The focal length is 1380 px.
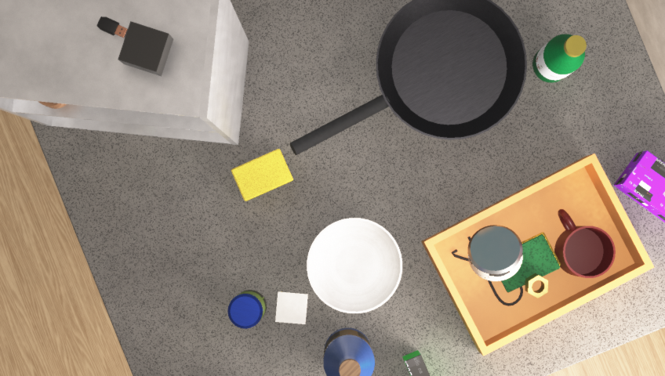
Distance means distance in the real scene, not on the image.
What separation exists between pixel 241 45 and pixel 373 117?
0.893 feet

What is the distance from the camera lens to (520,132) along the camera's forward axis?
2.227 m

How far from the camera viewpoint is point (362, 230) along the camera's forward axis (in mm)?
2204

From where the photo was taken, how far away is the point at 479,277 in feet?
7.276

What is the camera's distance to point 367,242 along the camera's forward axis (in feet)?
7.271

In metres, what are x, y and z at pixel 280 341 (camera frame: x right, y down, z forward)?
(-0.084, 0.247, 2.218)

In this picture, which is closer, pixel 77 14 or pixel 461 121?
pixel 77 14

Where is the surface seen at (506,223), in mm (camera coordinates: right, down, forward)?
(280, 57, 2220)

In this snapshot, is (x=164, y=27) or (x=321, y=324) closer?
(x=164, y=27)

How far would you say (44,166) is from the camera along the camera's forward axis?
10.118 feet

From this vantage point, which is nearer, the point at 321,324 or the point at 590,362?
the point at 321,324

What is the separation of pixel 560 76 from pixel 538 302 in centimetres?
36.8

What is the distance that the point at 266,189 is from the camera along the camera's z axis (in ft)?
7.201

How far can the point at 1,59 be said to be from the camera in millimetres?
1678

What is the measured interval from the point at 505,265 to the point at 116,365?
1235 mm

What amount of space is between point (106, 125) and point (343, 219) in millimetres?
412

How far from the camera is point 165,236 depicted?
2223 mm
